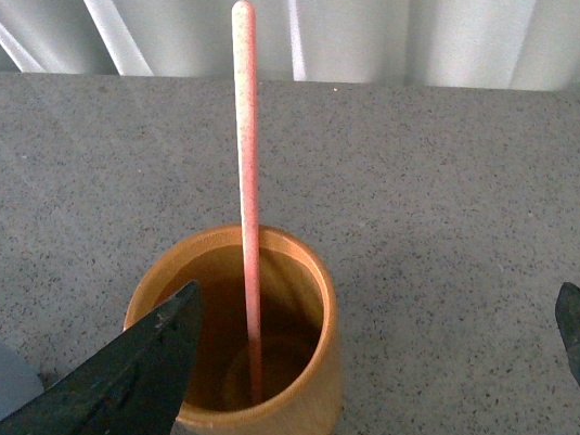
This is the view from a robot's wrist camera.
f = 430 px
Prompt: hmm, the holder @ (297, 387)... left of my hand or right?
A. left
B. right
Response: A

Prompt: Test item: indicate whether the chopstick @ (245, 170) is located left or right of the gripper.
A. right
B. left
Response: B

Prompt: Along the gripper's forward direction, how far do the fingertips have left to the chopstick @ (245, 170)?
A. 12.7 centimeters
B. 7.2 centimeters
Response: B

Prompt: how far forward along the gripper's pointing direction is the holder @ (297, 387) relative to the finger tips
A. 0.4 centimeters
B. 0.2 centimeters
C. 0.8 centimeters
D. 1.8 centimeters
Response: D

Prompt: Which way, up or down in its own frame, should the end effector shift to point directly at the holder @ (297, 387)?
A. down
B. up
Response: A

